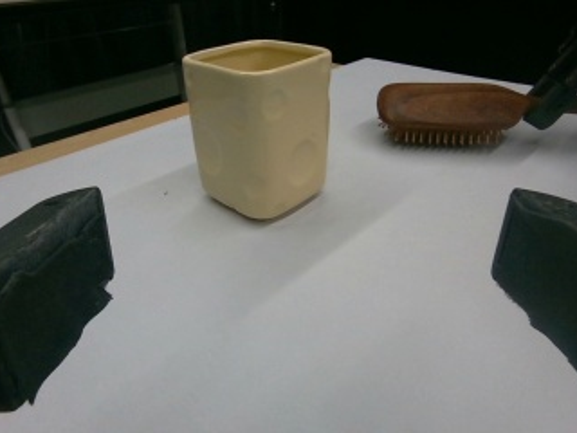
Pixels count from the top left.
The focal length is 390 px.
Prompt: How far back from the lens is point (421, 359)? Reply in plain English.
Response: Measured from the camera, point (421, 359) is 7.7 inches away.

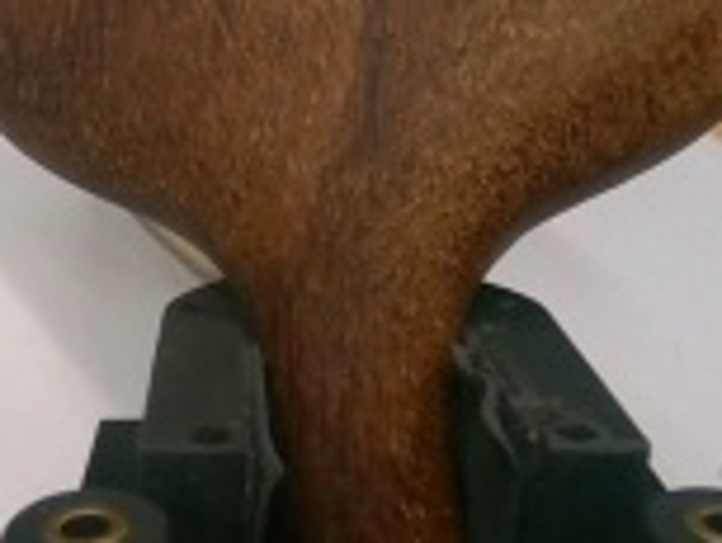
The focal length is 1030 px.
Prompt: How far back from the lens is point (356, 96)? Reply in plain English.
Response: Measured from the camera, point (356, 96) is 3.1 inches away.

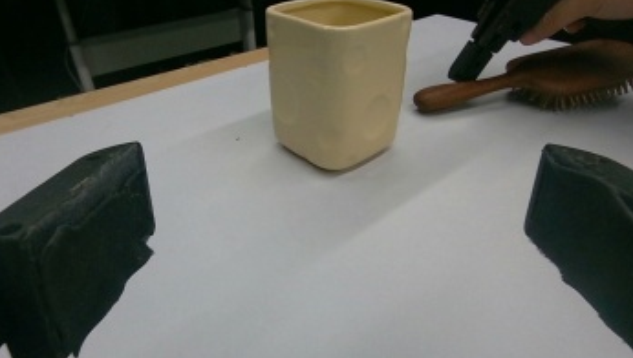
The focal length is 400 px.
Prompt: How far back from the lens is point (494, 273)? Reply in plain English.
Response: Measured from the camera, point (494, 273) is 8.9 inches away.

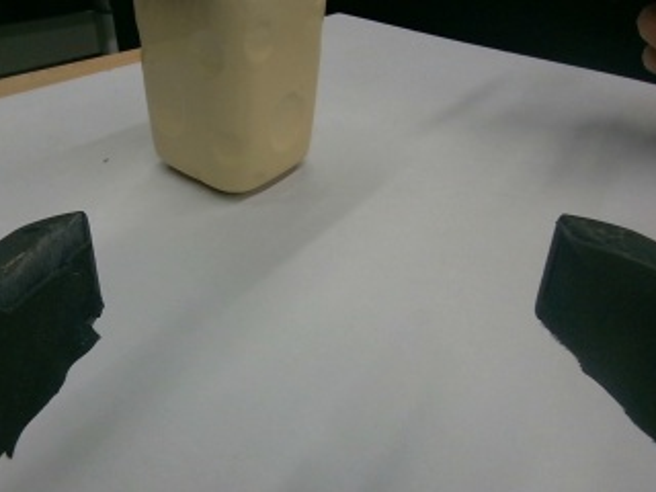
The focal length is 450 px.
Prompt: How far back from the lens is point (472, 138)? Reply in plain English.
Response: Measured from the camera, point (472, 138) is 14.5 inches away.

